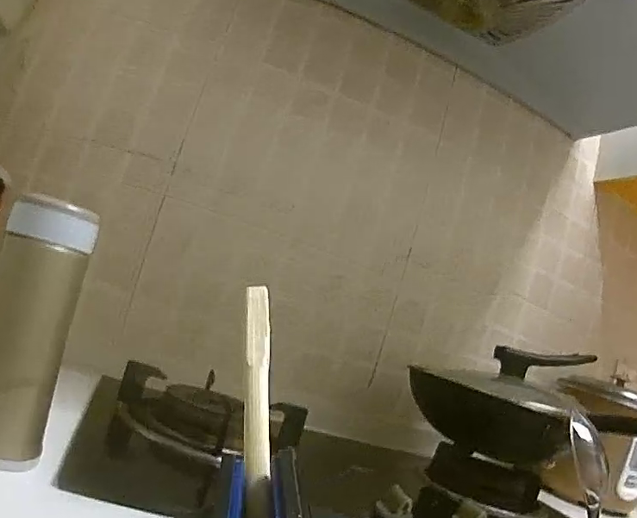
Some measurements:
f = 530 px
Going by depth from the camera, is the surface at <354, 514> the nearer one relative to the surface at <186, 83>?
yes

Going by depth from the camera, is the surface at <558, 15> the nearer one relative to the surface at <340, 67>?
yes

Going by depth from the camera, is the surface at <427, 84> the nearer one relative to the surface at <124, 213>?
no

